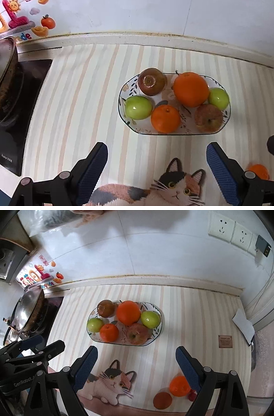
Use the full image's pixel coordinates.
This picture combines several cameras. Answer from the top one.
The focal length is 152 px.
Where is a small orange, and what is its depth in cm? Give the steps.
Location: (165, 119)
Endpoints: (150, 120), (180, 118)
Size in pixels = sqrt((180 - 150)**2 + (120 - 118)**2) = 30 px
Physical size ~ 6.2 cm
Depth = focal length * physical size / size in pixels = 152 * 6.2 / 30 = 31.4 cm
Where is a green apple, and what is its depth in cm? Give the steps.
Location: (138, 107)
Endpoints: (124, 108), (153, 107)
Size in pixels = sqrt((153 - 124)**2 + (108 - 107)**2) = 29 px
Physical size ~ 6.0 cm
Depth = focal length * physical size / size in pixels = 152 * 6.0 / 29 = 31.4 cm
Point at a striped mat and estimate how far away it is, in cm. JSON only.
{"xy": [96, 87], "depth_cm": 39.0}
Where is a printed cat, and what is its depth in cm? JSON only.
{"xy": [155, 197], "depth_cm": 28.8}
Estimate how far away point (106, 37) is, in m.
0.426
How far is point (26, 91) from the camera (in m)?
0.372
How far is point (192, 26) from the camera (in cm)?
38.4
